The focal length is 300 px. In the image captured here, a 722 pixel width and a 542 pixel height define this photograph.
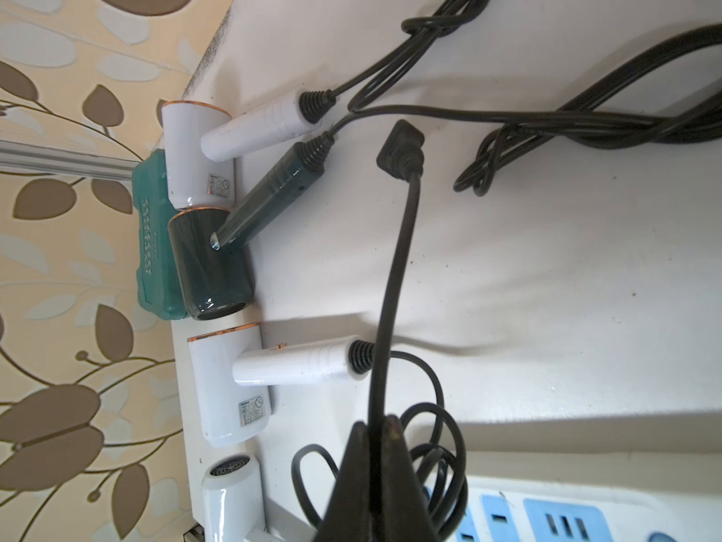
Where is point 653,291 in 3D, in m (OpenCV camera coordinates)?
(0.128, 0.008, 0.129)

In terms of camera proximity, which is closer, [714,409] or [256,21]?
[714,409]

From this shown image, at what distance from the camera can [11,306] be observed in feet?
1.722

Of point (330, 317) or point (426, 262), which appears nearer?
point (426, 262)

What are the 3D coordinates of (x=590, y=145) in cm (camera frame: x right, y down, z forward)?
(10.6, -5.4, 13.6)

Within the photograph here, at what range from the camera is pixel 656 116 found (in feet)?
0.405

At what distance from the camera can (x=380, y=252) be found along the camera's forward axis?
0.760ft

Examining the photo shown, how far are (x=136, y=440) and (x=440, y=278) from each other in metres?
0.704

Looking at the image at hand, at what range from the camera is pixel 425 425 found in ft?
0.700

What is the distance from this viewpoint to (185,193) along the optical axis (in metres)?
0.345

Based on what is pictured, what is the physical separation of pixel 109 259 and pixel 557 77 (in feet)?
2.559

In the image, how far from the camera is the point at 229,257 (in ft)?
1.157

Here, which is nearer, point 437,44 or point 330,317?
point 437,44

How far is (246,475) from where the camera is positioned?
0.365m

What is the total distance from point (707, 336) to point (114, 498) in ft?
2.704

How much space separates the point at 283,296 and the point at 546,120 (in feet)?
0.882

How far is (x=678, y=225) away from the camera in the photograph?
12.2 centimetres

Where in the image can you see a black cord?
(394, 282)
